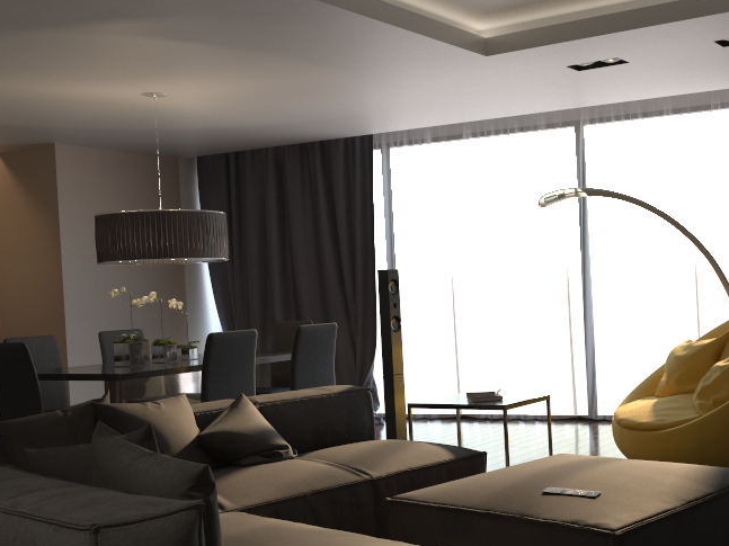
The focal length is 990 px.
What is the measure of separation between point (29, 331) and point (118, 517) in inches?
281

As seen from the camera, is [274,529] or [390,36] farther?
[390,36]

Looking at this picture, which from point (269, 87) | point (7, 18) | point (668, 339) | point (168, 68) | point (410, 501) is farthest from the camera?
point (668, 339)

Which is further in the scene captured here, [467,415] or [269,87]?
[467,415]

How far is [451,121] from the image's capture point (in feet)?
26.3

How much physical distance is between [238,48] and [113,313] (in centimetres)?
410

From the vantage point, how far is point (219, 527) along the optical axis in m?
2.71

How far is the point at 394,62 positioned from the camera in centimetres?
597

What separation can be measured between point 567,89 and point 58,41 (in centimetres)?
322

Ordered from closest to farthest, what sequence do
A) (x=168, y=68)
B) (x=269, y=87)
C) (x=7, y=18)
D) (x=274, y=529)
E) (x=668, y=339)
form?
1. (x=274, y=529)
2. (x=7, y=18)
3. (x=168, y=68)
4. (x=269, y=87)
5. (x=668, y=339)

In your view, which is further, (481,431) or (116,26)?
(481,431)

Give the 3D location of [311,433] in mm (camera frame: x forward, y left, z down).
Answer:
(4859, 247, 773)

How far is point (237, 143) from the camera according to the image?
8993 mm

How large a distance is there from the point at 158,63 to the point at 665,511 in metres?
4.07

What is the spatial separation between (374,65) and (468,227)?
9.05ft

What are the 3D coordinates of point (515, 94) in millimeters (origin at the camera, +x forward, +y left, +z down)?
(6955, -1058, -1264)

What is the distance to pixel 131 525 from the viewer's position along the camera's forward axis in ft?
7.41

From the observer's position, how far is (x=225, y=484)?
12.9 ft

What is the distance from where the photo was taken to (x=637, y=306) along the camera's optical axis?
7.79 meters

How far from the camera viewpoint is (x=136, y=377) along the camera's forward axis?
5954mm

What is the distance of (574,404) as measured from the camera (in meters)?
8.07

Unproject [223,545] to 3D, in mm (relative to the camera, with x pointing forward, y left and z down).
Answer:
(2767, 373, 736)

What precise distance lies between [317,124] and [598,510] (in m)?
5.46
